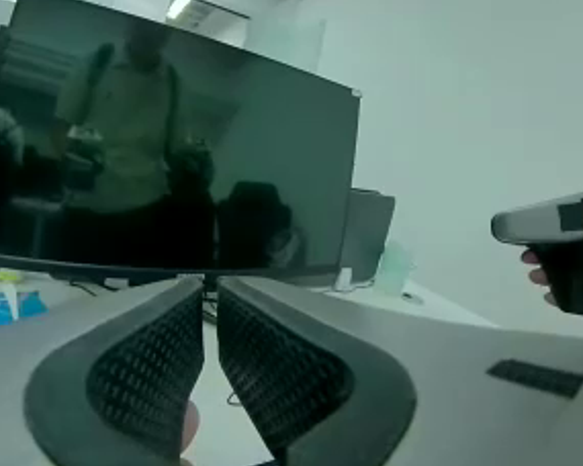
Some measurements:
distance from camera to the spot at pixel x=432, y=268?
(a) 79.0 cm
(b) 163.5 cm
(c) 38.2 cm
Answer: b
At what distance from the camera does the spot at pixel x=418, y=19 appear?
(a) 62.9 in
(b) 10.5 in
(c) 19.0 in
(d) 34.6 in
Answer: a
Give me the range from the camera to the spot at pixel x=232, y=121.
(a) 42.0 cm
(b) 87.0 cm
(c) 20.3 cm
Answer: a
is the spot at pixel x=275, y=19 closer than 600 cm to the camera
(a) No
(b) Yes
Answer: b
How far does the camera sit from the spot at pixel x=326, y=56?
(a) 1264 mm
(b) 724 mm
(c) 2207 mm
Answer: c
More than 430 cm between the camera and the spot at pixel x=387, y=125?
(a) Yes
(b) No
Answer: b
